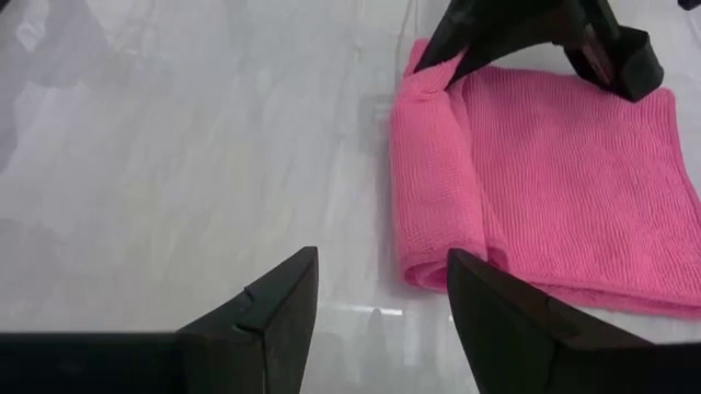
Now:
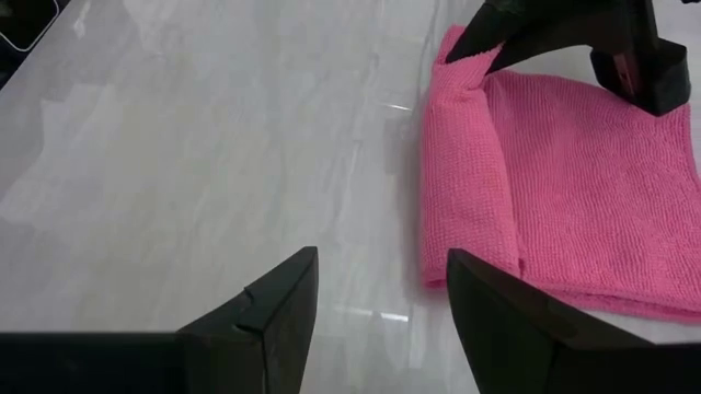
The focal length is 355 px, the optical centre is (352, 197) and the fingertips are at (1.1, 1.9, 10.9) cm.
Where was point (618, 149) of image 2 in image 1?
[603, 141]
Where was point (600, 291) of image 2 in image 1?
[586, 286]
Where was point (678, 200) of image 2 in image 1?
[663, 193]
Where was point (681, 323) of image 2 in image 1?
[667, 317]
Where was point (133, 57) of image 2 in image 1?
[98, 57]
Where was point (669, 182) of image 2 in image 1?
[655, 174]
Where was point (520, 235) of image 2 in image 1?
[504, 232]
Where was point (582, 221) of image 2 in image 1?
[567, 216]
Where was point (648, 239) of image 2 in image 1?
[633, 232]
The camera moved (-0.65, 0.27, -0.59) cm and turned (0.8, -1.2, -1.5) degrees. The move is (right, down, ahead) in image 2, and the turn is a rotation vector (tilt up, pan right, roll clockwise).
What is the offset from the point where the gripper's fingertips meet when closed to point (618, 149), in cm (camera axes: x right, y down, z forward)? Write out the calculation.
Match in image 1: (603, 141)
Lens distortion: small
Without the rotation = (603, 141) rotated by (-0.8, 1.2, 1.5) degrees = (615, 152)
Disparity in x = 615 − 618 = -3 px, too small to triangulate
Estimated depth ≈ 20.9 cm
Right of the camera ≈ 15.9 cm
Down from the camera ≈ -2.9 cm
From the fingertips = (right, down, depth) − fingertips = (15.9, -2.9, 20.9) − (1.1, 1.9, 10.9) = (14.8, -4.8, 10.0) cm
Between the fingers? no
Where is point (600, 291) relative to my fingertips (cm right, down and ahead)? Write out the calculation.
Match in image 1: (586, 286)
Lens distortion: small, but there's too little parallax to triangulate reliably
Estimated depth ≈ 17.2 cm
Right of the camera ≈ 12.2 cm
Down from the camera ≈ 4.6 cm
From the fingertips = (right, down, depth) − fingertips = (12.2, 4.6, 17.2) − (1.1, 1.9, 10.9) = (11.1, 2.7, 6.3) cm
Between the fingers? no
